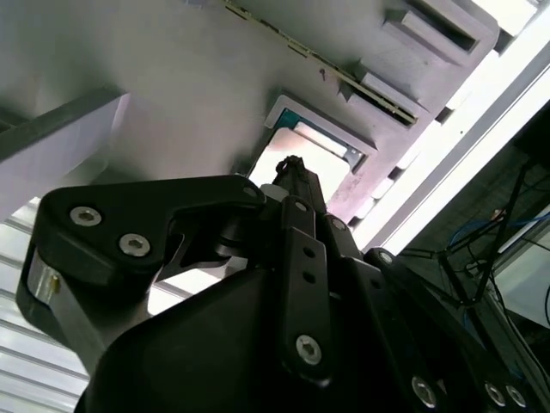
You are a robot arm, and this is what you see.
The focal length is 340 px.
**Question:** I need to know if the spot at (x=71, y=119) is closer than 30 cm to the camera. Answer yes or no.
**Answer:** Yes

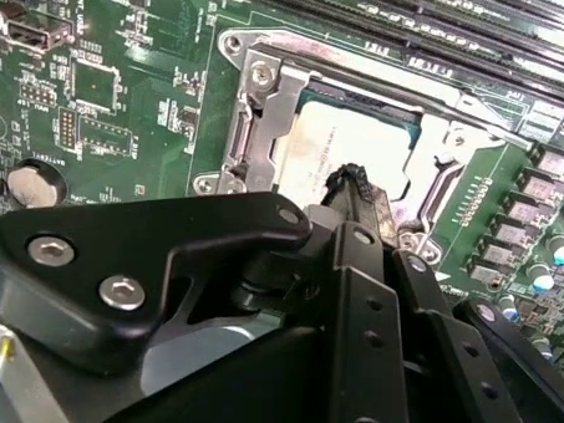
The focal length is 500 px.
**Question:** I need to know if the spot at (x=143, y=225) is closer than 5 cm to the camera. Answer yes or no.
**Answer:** No

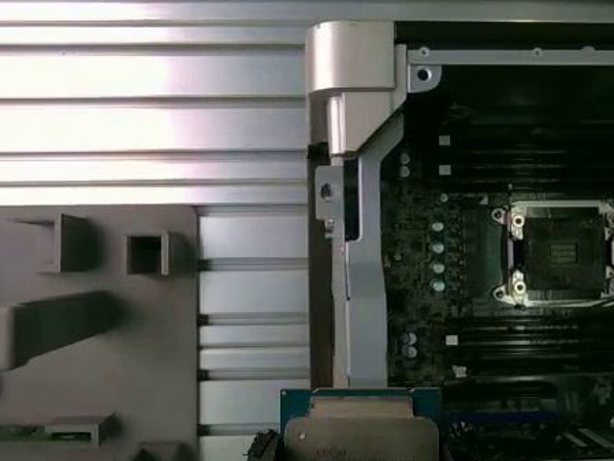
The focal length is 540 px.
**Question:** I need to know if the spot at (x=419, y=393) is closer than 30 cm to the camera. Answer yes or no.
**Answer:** Yes

